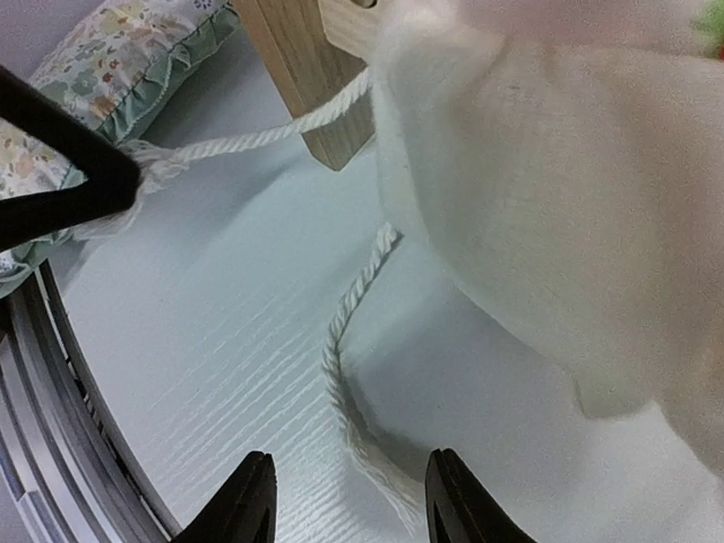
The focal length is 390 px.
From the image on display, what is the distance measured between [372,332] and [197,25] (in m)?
0.177

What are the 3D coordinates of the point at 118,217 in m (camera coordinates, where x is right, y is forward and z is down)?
(-0.075, 0.108, -0.017)

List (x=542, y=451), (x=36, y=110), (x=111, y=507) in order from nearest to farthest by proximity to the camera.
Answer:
(x=36, y=110), (x=542, y=451), (x=111, y=507)

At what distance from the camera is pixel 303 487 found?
142 millimetres

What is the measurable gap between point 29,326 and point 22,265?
6.0cm

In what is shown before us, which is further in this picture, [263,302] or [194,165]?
[194,165]

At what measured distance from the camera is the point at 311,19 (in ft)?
0.295

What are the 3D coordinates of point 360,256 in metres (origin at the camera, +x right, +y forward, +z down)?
(0.003, 0.160, -0.007)

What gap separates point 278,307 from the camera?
0.162m

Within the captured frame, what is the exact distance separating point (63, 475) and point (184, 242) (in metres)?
0.152

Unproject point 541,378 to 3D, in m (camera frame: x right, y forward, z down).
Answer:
(0.072, 0.134, 0.041)

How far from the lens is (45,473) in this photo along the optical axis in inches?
6.14

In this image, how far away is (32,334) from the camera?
0.184 m

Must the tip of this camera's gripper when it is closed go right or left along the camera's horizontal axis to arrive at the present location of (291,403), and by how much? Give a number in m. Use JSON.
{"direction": "left", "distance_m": 0.025}

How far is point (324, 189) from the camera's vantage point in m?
0.170

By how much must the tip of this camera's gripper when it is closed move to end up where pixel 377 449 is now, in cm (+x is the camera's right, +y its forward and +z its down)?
(1.0, 4.7, 1.7)

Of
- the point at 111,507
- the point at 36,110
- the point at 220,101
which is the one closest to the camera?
the point at 36,110

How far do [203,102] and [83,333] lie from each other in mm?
150

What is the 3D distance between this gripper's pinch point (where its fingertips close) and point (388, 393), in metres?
0.054

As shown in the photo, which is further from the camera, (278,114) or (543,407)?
(278,114)

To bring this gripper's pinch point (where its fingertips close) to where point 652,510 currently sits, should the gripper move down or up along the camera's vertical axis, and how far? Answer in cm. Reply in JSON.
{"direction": "down", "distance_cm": 4.9}

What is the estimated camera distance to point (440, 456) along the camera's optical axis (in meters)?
0.089

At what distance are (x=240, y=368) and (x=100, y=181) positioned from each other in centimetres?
9.6

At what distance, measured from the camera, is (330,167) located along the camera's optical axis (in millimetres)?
170

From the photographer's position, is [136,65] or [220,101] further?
[220,101]

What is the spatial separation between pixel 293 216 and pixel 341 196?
23 millimetres

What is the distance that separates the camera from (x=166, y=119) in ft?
0.665
